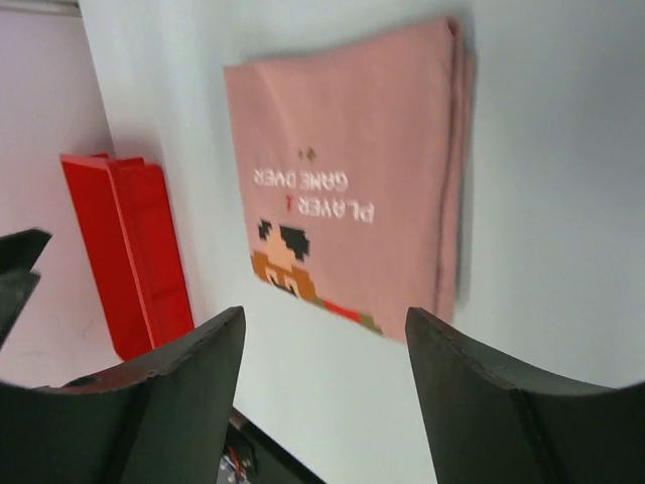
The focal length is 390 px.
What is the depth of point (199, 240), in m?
0.573
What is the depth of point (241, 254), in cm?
50.4
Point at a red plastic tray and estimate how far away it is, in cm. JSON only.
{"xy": [119, 196], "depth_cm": 53.7}
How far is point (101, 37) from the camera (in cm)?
60.2
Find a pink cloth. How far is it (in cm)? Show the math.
Position in the image: (350, 133)
Edge pixels: (345, 48), (387, 336)
Size in the image = √((387 − 345)² + (336 − 48)²) = 291 px
True size ≈ 21.6 cm
Depth = focal length × true size / size in the image = 390 × 21.6 / 291 = 28.9 cm
